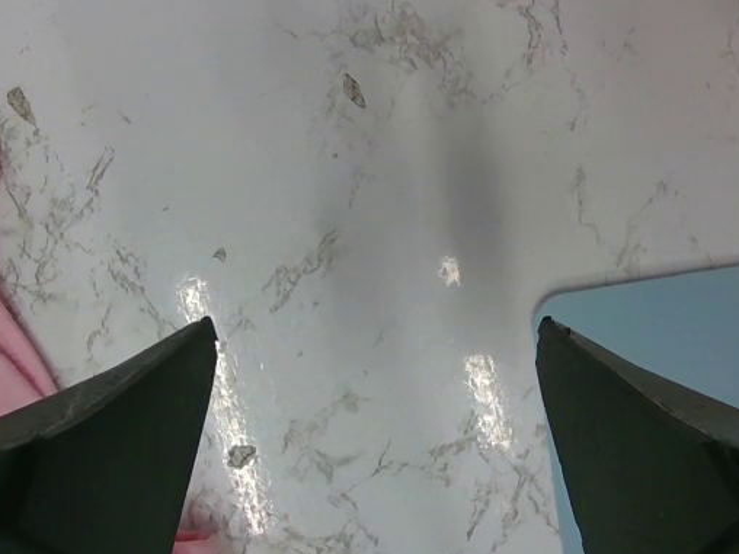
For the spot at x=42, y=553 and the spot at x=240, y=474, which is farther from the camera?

spot at x=240, y=474

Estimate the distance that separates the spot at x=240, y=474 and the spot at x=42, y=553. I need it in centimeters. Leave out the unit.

16.3

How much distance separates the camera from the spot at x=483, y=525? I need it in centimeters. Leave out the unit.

23.2

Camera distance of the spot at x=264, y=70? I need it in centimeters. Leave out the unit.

21.1

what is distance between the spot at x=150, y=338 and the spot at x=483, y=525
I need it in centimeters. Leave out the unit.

15.3

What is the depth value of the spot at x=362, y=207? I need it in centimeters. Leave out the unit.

21.7

